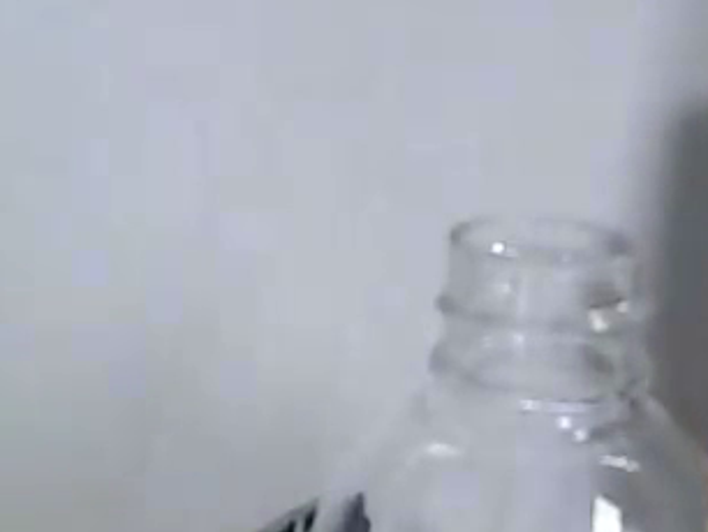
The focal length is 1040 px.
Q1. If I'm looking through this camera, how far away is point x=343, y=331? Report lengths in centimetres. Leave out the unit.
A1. 25.6

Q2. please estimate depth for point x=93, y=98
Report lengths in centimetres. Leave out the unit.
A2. 30.7

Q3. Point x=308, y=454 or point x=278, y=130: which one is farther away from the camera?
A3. point x=278, y=130

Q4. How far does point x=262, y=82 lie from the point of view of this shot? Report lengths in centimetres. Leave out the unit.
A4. 30.4

